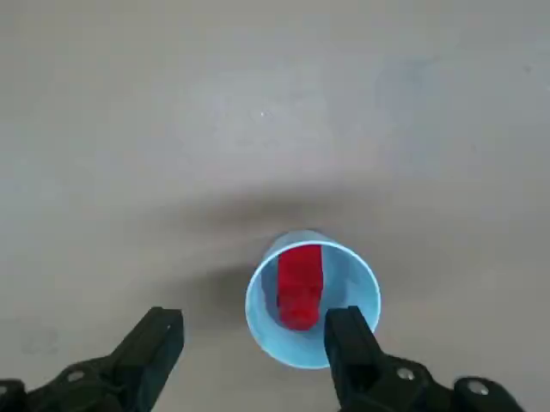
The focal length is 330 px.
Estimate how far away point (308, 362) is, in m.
0.194
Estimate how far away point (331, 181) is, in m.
0.262
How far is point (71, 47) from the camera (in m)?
0.246
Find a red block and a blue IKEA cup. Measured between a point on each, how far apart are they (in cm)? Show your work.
Red block: at (301, 263), depth ≈ 22.4 cm
Blue IKEA cup: at (350, 283), depth ≈ 22.2 cm
Offset in the image plane ≈ 3.5 cm
Depth offset = 22.4 - 22.2 = 0.2 cm
Distance = √(offset in the image plane² + depth offset²) = √(3.5² + 0.2²) = 3.5 cm
